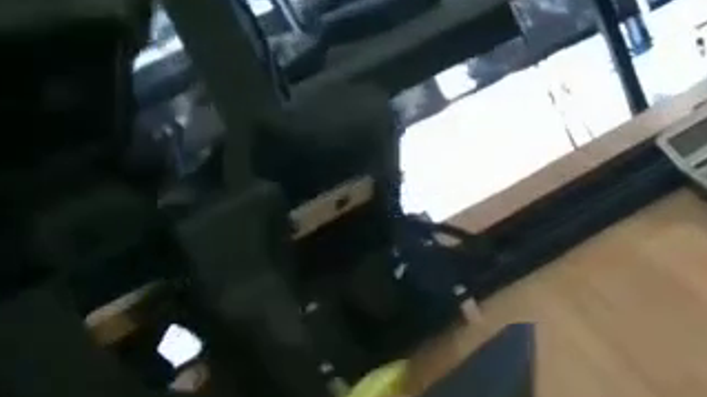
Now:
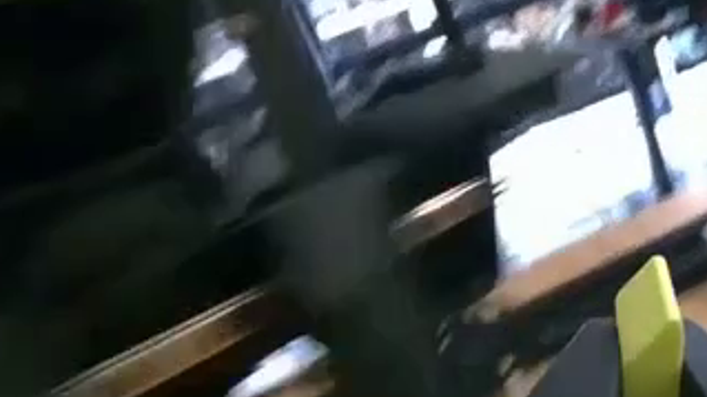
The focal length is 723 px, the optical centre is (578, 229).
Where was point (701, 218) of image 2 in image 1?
[653, 135]
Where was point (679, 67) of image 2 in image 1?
[653, 4]
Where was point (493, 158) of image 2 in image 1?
moved
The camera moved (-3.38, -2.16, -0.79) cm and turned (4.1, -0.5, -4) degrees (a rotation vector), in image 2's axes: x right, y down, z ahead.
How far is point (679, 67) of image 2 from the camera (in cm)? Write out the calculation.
Match in image 1: (653, 4)
Lens distortion: small
Without the rotation = (653, 4) rotated by (-4.1, 0.5, 4) degrees = (671, 65)
Shift in x = 671 − 679 = -8 px, too small to triangulate
Depth ≈ 357.7 cm
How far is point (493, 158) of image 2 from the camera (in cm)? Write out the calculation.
Match in image 1: it moved, so can't triangulate
Depth ≈ 19.8 cm
